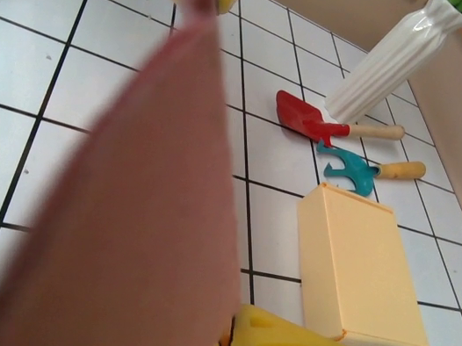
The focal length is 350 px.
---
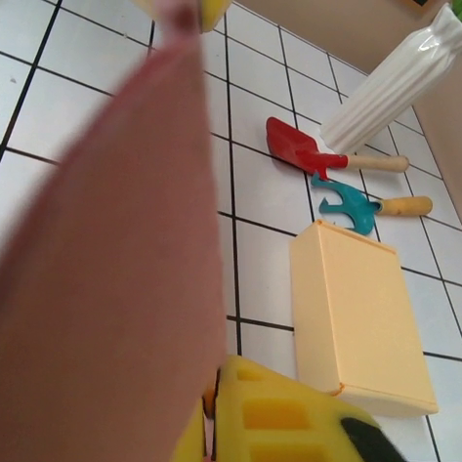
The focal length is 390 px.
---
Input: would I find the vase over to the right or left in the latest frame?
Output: right
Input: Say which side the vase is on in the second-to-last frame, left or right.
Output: right
